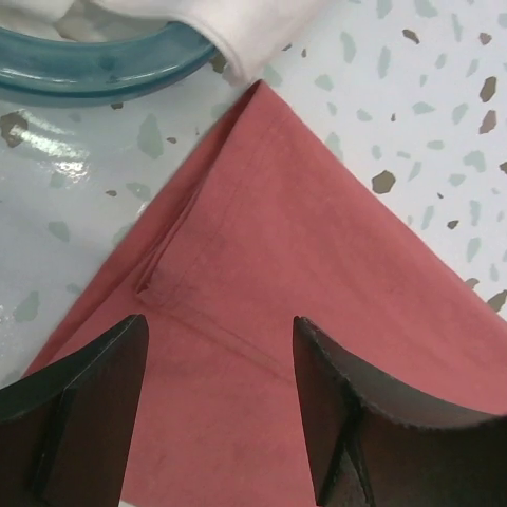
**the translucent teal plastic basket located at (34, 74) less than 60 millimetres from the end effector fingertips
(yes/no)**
No

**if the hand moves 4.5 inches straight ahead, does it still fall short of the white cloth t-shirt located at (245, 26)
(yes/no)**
No

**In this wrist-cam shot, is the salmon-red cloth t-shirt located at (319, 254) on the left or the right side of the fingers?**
right

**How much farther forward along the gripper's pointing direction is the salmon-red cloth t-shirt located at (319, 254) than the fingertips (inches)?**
3.5

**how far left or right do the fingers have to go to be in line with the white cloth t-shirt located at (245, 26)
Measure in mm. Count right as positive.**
10

